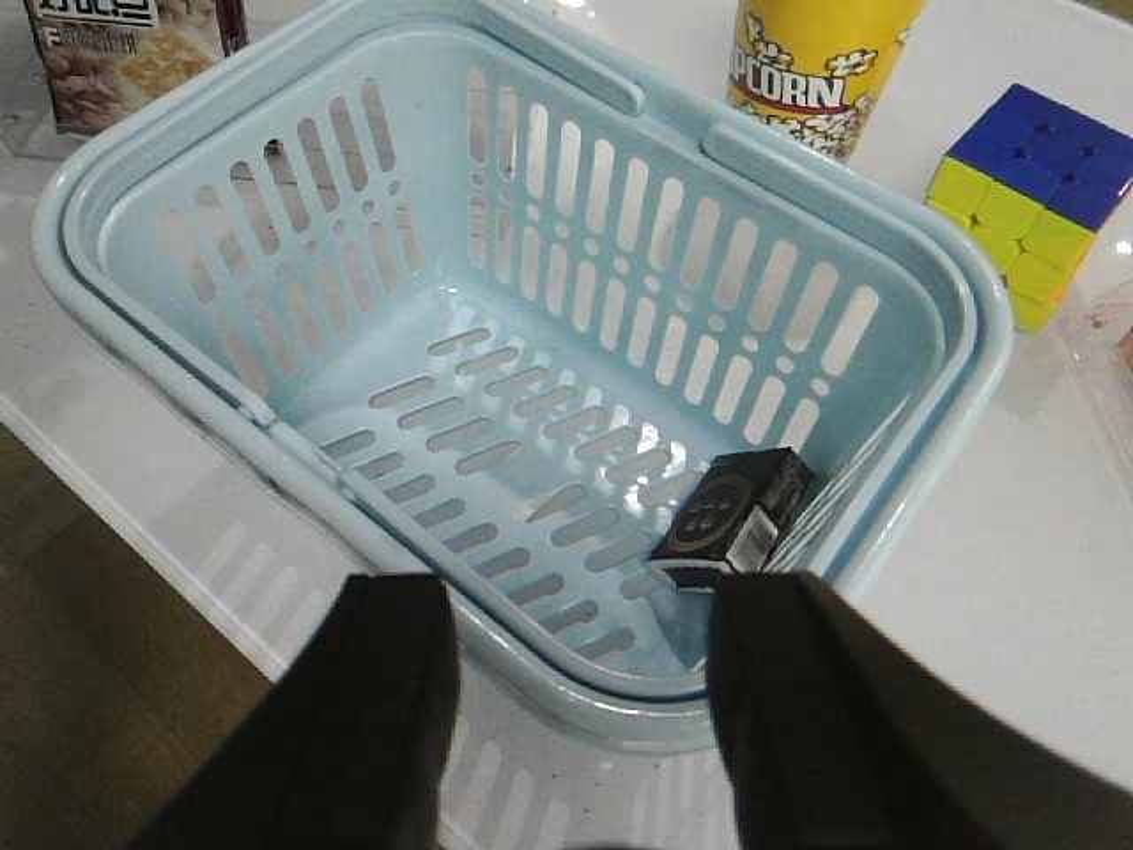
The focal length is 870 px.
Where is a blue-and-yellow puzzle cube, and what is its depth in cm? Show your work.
Pixel: (1032, 181)
Edges: (945, 156), (1091, 242)
Size in pixels = sqrt((1091 - 945)^2 + (242 - 156)^2) = 169 px
True size: about 8.7 cm
Distance = focal length * true size / size in pixels = 870 * 8.7 / 169 = 44.8 cm
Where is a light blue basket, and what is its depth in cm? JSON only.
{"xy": [473, 278], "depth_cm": 52.0}
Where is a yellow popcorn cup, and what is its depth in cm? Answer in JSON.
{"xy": [811, 61], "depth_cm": 49.5}
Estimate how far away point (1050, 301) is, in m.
0.505
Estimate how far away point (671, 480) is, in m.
0.465
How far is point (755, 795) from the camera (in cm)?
8.7
